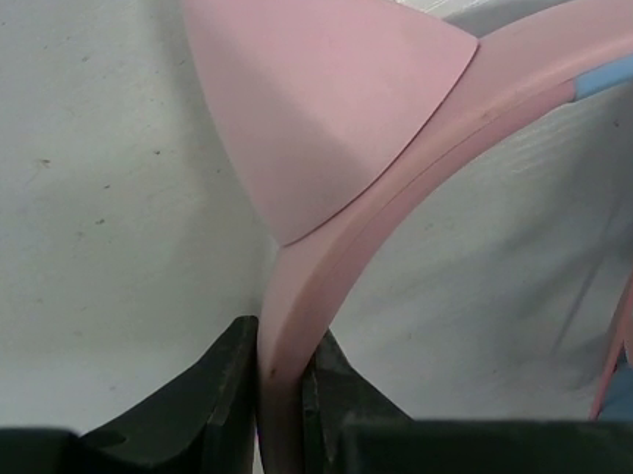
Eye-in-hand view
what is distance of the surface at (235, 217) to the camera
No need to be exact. 139 millimetres
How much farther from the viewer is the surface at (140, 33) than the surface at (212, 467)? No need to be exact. 46 millimetres
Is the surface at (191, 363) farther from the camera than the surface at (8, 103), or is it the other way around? the surface at (191, 363)
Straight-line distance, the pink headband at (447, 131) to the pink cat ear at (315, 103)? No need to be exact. 23 millimetres
